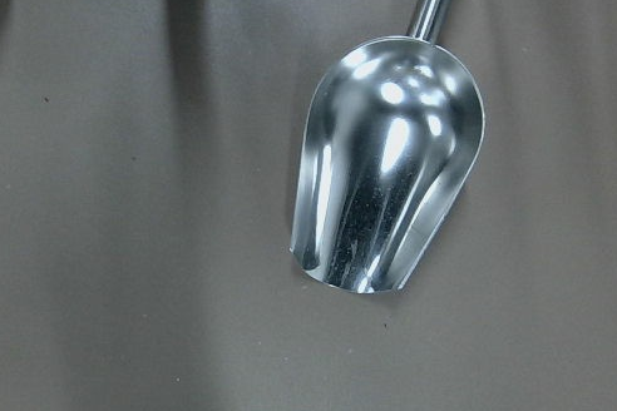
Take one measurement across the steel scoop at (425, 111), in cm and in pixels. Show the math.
True size ≈ 9.4 cm
Edges: (320, 81), (484, 128)
Apparent size = √((484 - 320)² + (128 - 81)²) = 171 px
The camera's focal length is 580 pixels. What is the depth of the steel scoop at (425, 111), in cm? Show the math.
Distance = focal length × true size / apparent size = 580 × 9.4 / 171 = 31.9 cm
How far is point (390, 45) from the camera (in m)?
0.315
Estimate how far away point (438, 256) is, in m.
0.355
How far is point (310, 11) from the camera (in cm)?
36.2
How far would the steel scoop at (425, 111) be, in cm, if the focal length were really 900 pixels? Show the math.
Distance = focal length × true size / apparent size = 900 × 9.4 / 171 = 49.5 cm
